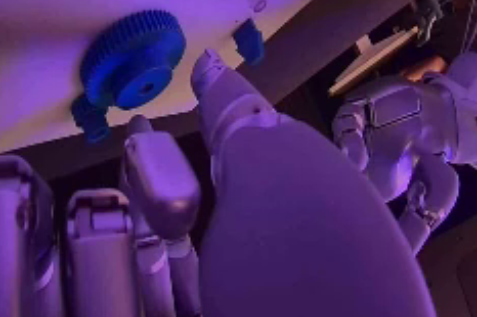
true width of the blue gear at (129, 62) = 0.054 meters
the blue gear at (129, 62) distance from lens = 0.129 meters
